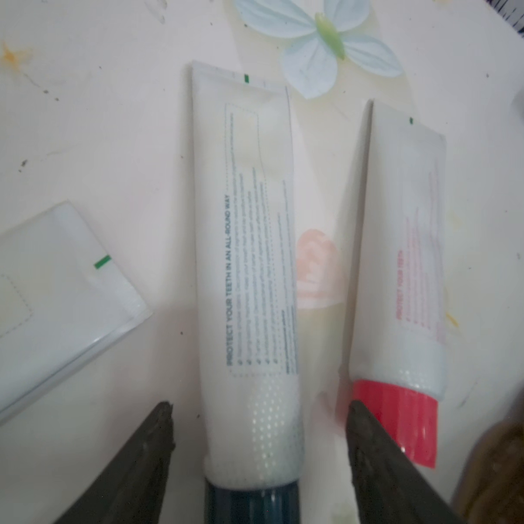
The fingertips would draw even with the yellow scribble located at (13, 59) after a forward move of 3 inches.
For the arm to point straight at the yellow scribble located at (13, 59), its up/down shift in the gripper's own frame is 4 inches up.
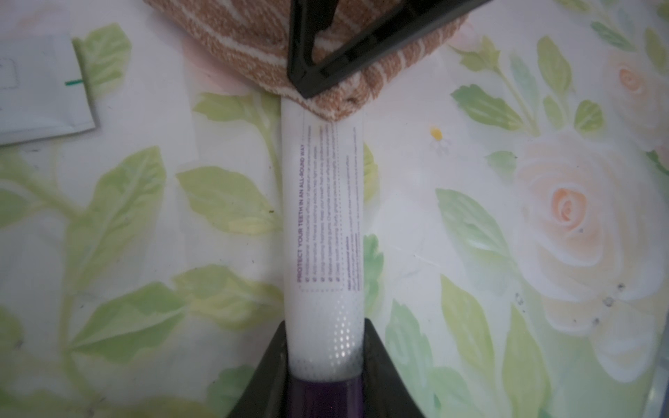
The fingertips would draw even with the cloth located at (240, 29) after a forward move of 3 inches.
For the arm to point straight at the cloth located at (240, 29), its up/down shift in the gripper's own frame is 4 inches up.
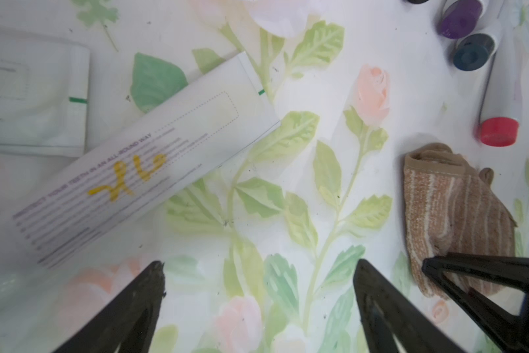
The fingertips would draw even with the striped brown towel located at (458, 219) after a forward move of 3 inches.
